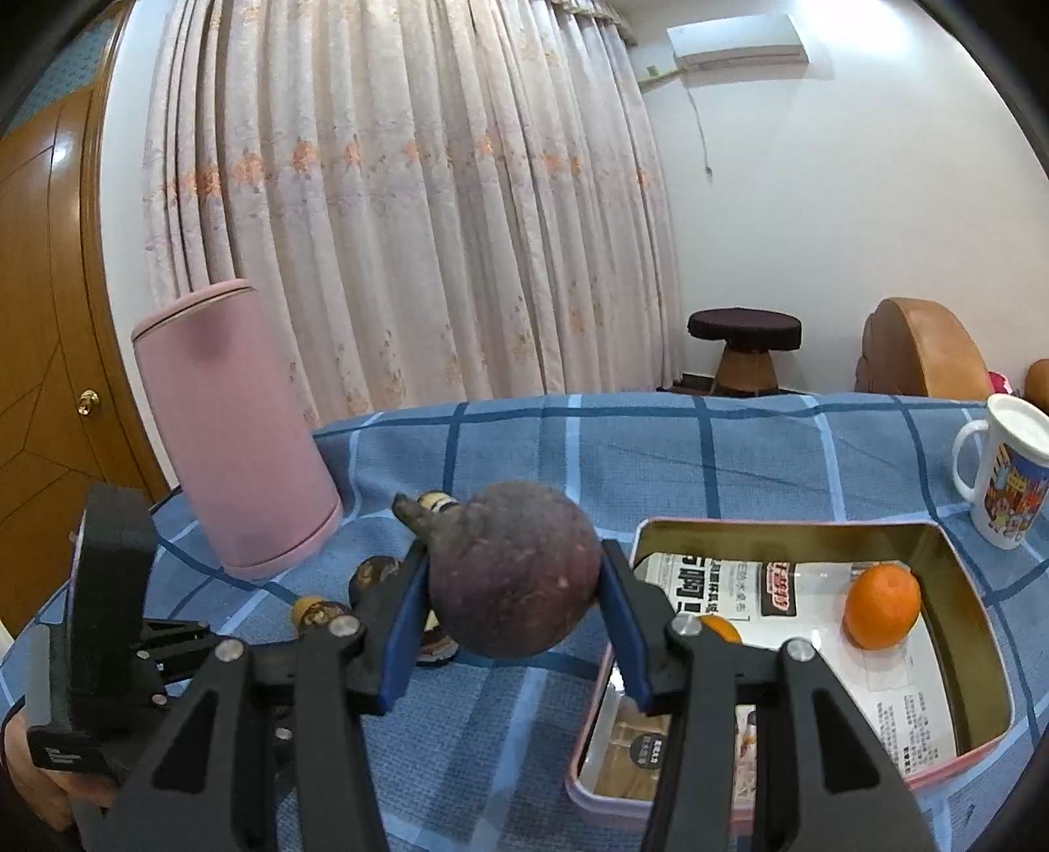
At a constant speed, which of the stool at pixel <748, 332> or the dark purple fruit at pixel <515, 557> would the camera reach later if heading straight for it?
The stool
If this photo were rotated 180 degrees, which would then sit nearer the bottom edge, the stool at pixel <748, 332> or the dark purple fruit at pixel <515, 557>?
The stool
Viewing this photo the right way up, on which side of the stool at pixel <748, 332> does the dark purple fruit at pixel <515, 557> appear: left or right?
Left
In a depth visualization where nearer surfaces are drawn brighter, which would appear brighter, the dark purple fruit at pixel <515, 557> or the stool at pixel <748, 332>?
The dark purple fruit
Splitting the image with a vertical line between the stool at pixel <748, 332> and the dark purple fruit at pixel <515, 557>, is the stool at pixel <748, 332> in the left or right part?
Right
